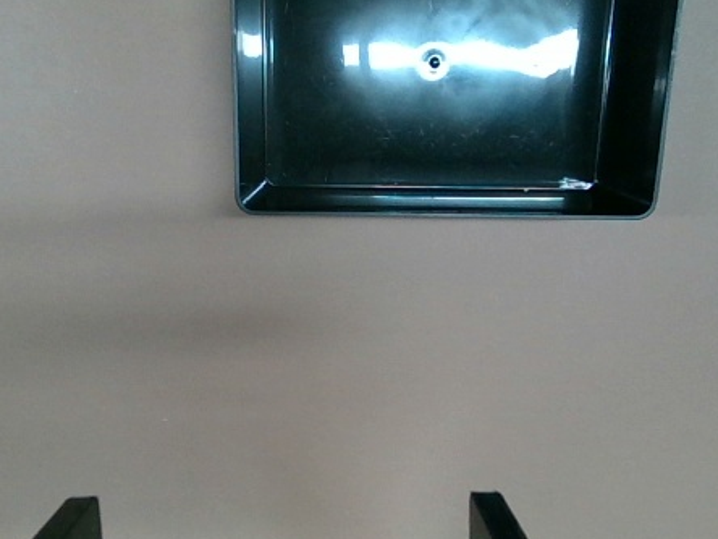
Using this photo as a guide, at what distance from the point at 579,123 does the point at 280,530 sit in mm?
505

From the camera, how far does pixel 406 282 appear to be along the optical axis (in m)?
0.597

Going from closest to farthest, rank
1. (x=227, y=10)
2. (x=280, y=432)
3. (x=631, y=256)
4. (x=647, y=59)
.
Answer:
(x=647, y=59)
(x=227, y=10)
(x=631, y=256)
(x=280, y=432)

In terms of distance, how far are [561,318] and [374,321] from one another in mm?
179

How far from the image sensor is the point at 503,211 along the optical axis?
52.3cm

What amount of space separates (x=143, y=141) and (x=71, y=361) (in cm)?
23.5

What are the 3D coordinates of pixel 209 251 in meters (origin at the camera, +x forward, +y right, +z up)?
(0.589, -0.142, 0.017)

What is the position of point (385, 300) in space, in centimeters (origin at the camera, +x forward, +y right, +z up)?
(60.1, 2.5, -3.0)

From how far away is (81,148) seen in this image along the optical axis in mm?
564

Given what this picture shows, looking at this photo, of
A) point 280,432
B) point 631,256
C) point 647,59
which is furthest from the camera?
point 280,432

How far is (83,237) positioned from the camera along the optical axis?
0.585 meters

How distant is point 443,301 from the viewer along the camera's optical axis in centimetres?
60.2

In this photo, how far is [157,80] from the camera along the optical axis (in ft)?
1.806

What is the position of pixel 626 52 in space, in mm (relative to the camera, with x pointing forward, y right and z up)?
(527, 220, 179)

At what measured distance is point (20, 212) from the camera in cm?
57.8

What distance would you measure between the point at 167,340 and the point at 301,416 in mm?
155

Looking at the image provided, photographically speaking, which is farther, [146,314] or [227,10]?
[146,314]

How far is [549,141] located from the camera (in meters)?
0.568

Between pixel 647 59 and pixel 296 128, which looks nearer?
pixel 647 59

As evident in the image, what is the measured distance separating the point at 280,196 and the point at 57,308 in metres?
0.255

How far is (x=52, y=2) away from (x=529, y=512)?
67.2 centimetres

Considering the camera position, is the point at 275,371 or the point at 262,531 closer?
the point at 275,371

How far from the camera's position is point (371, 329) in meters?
0.609
